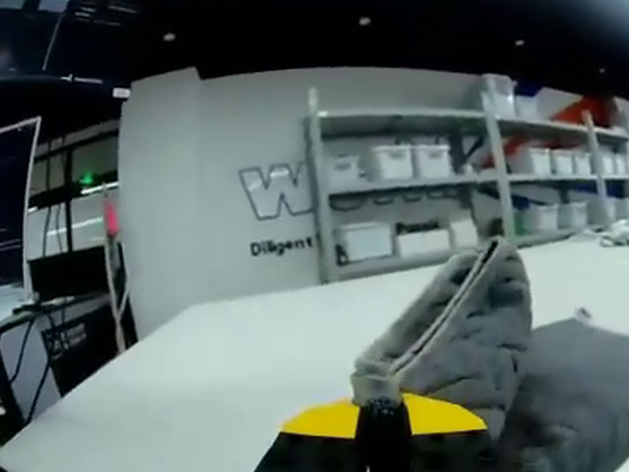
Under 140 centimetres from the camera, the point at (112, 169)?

no

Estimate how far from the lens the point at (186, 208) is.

around 255 centimetres

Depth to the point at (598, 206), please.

around 266 centimetres

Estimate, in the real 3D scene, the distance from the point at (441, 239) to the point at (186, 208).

around 211 centimetres

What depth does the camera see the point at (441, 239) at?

around 266 centimetres

